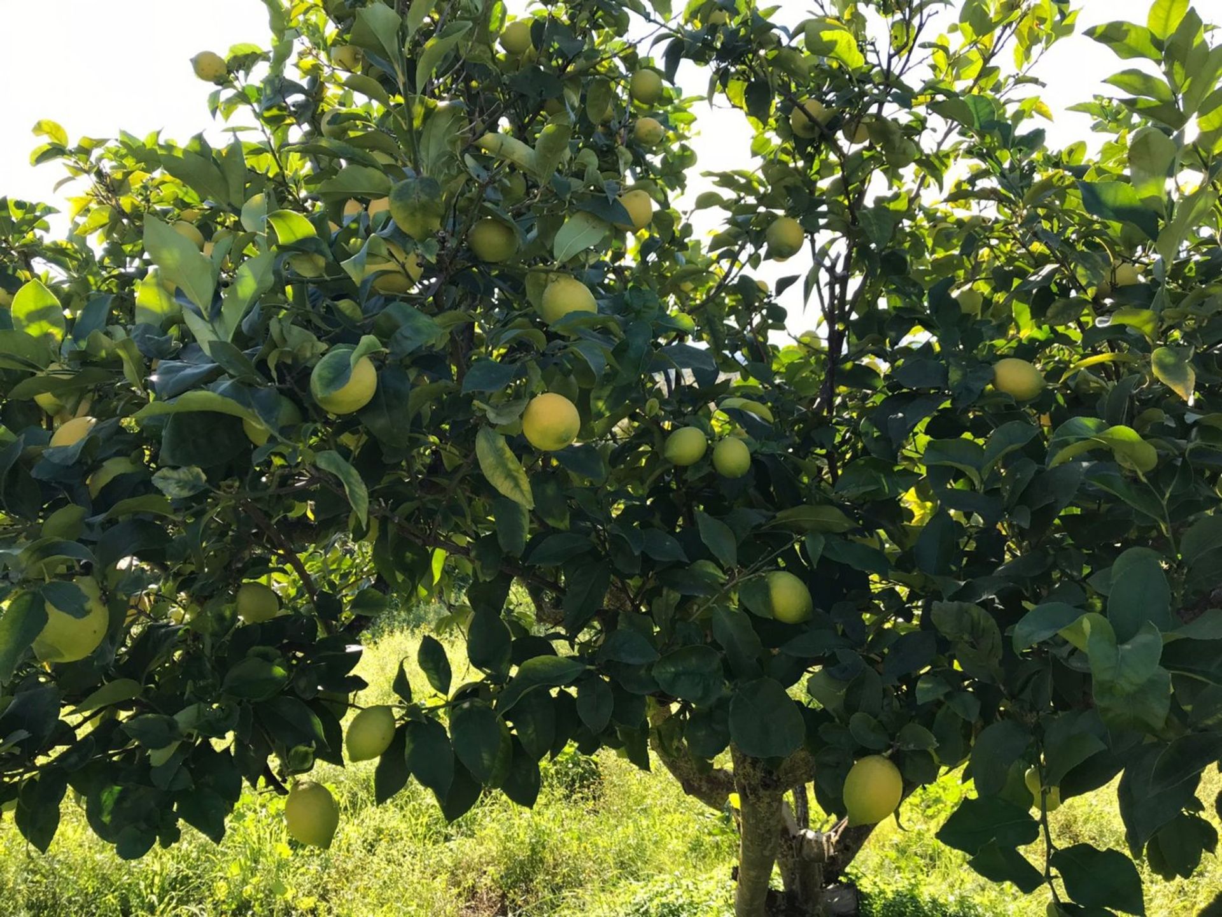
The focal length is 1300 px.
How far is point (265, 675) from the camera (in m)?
1.29
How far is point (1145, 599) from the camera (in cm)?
95.6
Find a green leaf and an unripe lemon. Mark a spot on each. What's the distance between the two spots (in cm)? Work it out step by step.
Green leaf: at (180, 262), depth ≈ 107.7 cm
Unripe lemon: at (72, 628), depth ≈ 120.3 cm
Difference across the image ≈ 34.9 cm
Depth difference = 120.3 - 107.7 = 12.6 cm
Straight-line distance = √(difference across the image² + depth difference²) = √(34.9² + 12.6²) = 37.1 cm
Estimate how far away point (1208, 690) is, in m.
0.99
